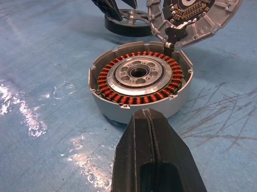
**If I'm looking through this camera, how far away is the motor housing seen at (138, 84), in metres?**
Approximately 0.158 m.

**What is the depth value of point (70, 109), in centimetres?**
Depth: 19.6 cm.

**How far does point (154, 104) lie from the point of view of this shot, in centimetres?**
It's about 13.2 cm away.

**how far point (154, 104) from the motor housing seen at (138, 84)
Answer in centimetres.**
Looks like 3.4 cm.

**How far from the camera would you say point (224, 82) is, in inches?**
The camera is 7.4 in from point (224, 82).

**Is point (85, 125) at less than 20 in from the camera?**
Yes

